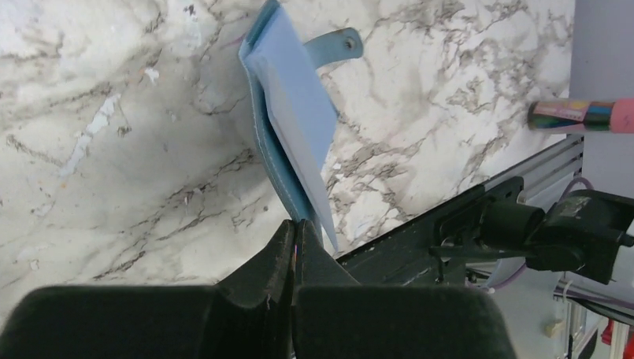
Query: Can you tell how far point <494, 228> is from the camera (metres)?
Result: Maybe 0.408 metres.
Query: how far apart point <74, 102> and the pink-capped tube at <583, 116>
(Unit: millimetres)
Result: About 534 millimetres.
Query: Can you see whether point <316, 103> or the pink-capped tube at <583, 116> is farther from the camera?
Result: It's the pink-capped tube at <583, 116>.
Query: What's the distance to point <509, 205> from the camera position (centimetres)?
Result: Approximately 41.6 centimetres.
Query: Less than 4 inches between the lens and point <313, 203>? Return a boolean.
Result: False
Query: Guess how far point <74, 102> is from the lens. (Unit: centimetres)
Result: Point <74, 102> sits about 18.1 centimetres away.
